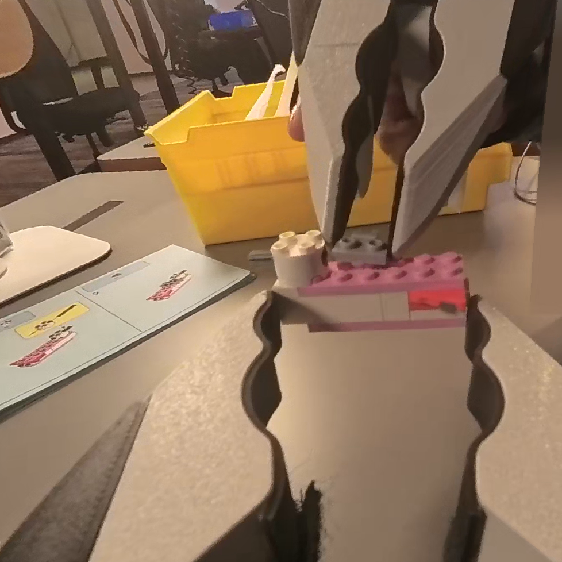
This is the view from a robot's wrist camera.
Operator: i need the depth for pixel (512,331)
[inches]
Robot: 4.1 in.
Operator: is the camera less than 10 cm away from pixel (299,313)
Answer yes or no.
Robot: No.
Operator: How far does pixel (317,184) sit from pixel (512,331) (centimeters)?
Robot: 7.5 cm.
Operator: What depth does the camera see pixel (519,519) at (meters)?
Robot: 0.059 m.
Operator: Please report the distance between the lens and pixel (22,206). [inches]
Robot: 27.6 in.
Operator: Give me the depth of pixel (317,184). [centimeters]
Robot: 14.9 cm.
